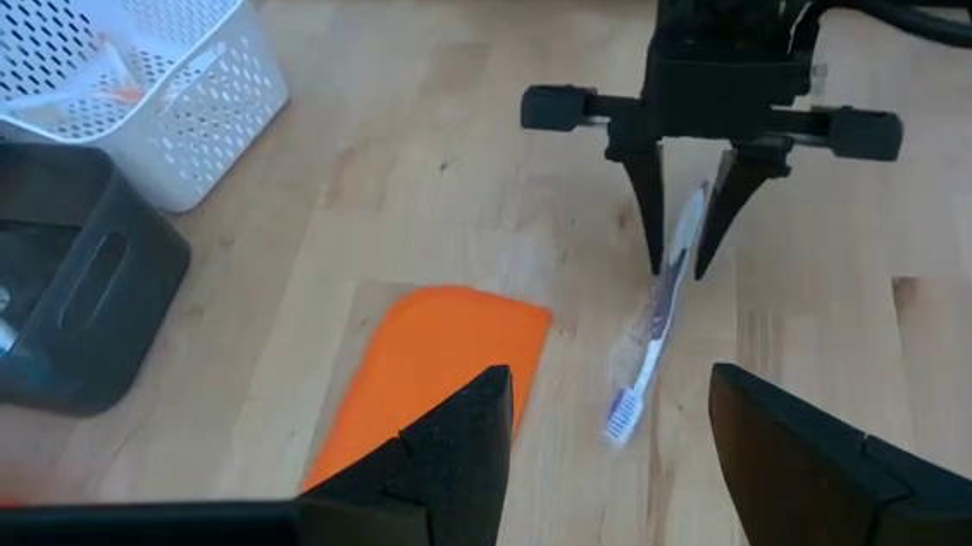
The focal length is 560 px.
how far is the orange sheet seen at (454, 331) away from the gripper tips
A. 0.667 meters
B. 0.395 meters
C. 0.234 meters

C. 0.234 meters

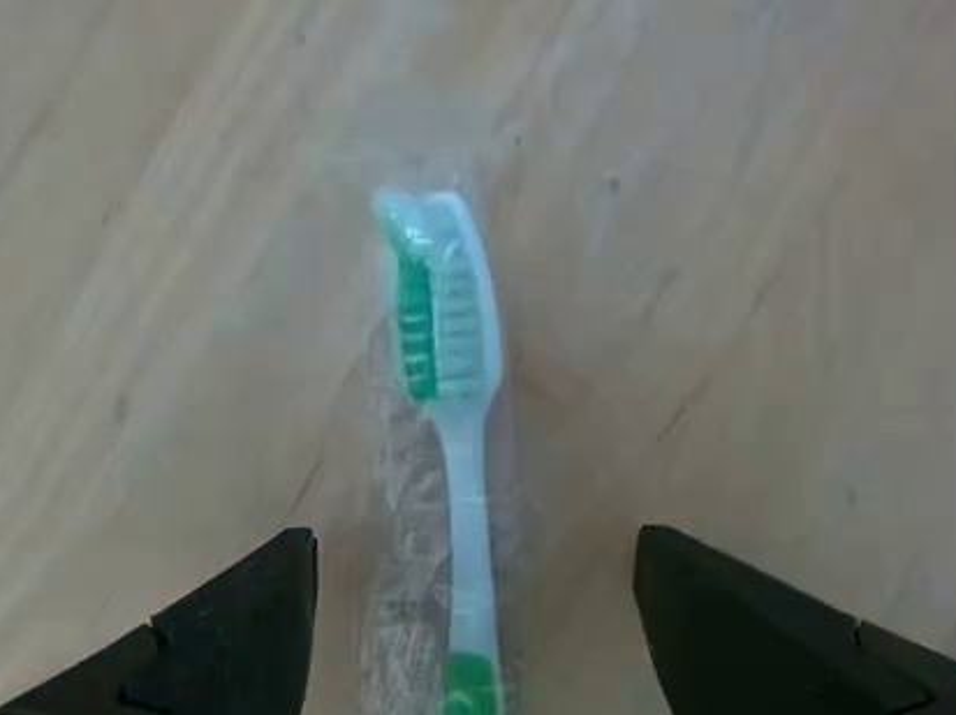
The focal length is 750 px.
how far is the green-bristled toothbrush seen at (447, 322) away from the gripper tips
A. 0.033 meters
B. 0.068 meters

A. 0.033 meters

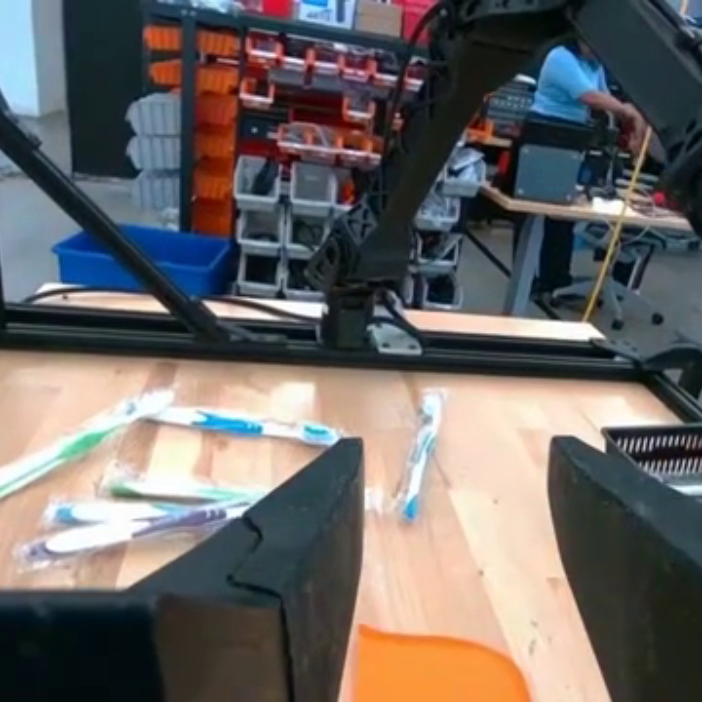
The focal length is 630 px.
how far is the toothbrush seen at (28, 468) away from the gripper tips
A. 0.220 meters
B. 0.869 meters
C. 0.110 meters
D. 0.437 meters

D. 0.437 meters

